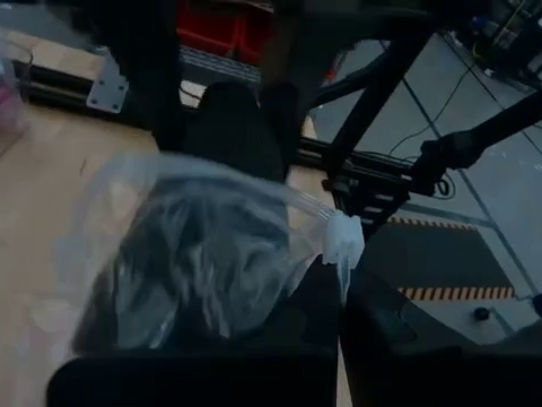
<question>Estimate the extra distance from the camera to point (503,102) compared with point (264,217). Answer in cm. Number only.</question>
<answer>430</answer>
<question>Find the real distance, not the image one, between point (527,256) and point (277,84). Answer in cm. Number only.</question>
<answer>287</answer>
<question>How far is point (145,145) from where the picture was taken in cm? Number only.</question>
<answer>62</answer>
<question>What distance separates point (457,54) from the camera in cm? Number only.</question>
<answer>518</answer>
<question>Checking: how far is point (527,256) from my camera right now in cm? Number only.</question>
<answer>236</answer>
